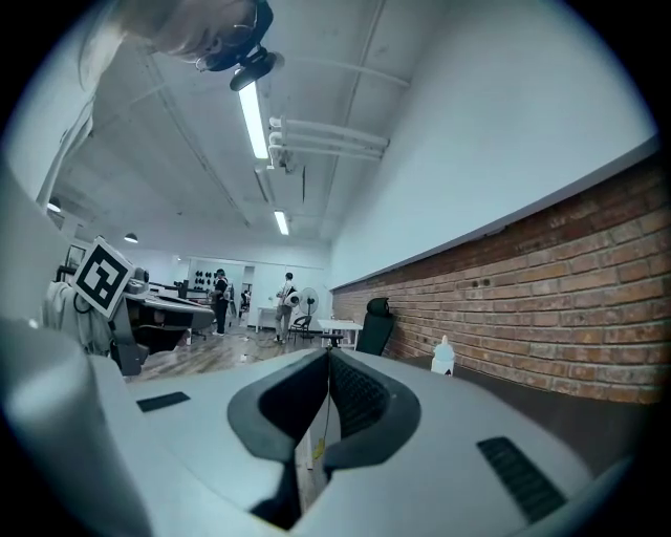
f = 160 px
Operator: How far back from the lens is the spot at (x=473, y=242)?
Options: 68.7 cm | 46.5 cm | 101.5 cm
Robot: 68.7 cm
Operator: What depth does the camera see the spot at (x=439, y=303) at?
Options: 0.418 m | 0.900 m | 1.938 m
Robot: 0.900 m
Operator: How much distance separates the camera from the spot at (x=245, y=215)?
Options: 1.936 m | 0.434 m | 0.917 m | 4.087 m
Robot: 4.087 m
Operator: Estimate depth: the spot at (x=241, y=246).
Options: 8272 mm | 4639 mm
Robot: 4639 mm
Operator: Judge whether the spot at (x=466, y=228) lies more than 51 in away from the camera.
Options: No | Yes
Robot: No
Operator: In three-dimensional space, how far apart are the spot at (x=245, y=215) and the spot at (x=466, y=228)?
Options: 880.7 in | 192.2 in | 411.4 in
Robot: 192.2 in
